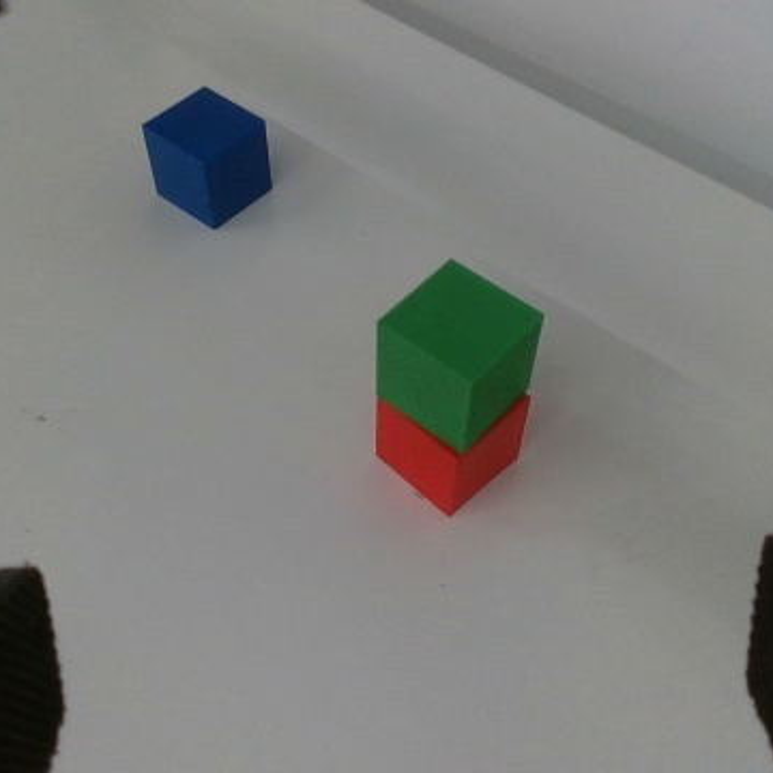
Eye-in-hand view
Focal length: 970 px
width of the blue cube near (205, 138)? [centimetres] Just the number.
7.7
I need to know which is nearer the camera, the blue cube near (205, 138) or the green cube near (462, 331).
green cube
